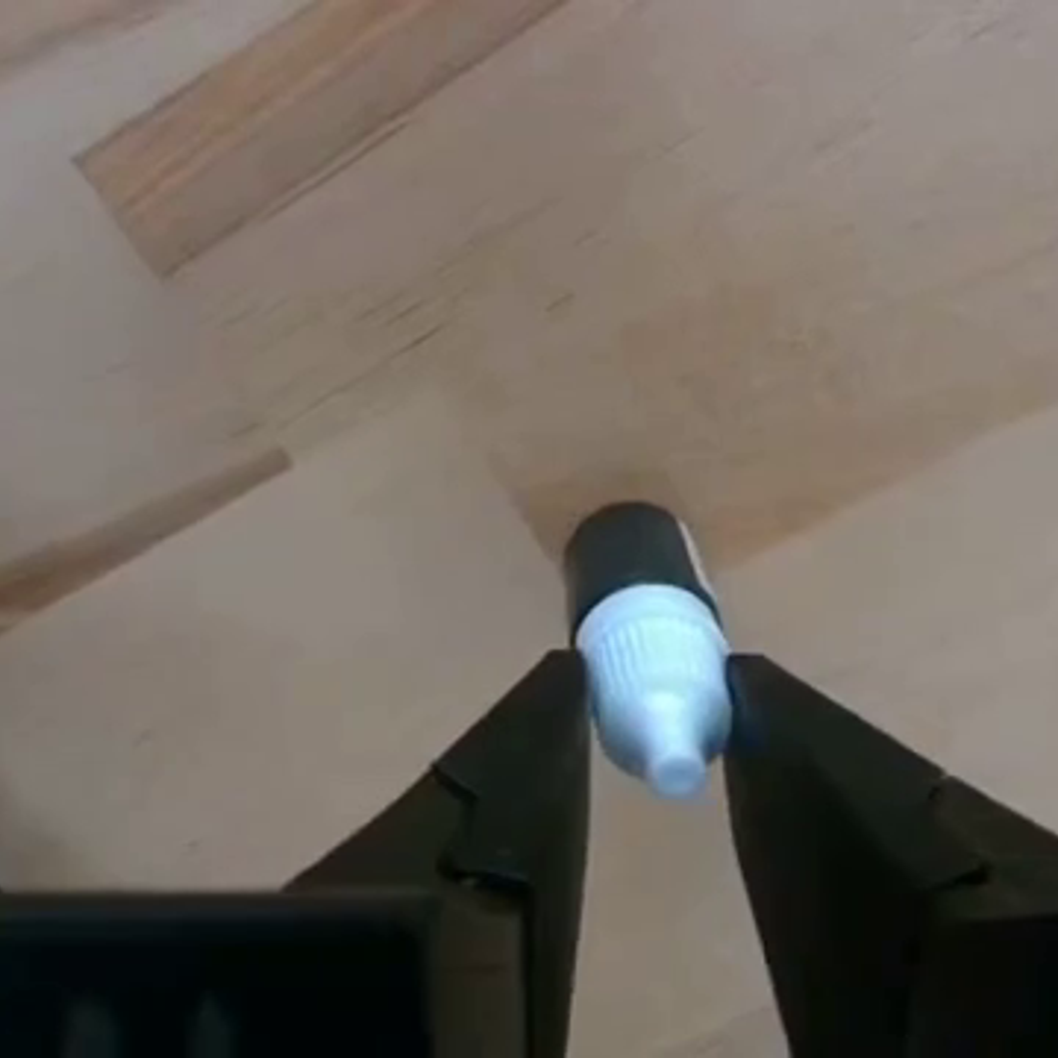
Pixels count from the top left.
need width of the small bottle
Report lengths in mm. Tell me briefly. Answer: Probably around 15 millimeters.
